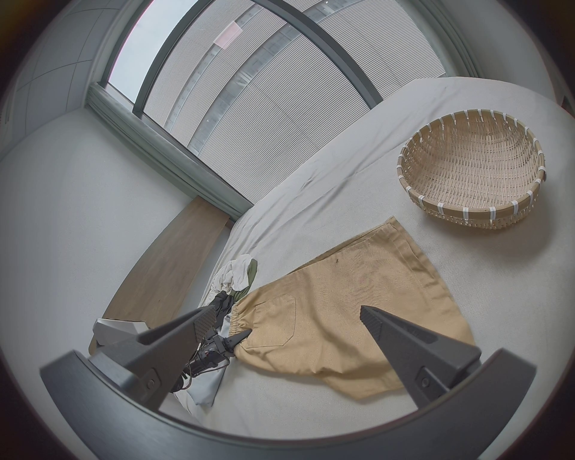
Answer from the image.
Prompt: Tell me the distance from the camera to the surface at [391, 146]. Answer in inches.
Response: ~16.0 inches

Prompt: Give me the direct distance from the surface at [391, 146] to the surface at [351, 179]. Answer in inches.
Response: ~7.0 inches

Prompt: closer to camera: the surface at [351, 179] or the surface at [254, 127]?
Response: the surface at [351, 179]

